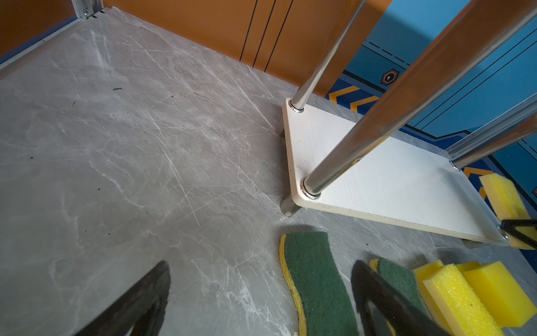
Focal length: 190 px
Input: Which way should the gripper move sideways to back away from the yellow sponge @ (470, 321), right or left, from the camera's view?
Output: Left
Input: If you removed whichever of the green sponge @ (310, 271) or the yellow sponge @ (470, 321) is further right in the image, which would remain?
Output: The green sponge
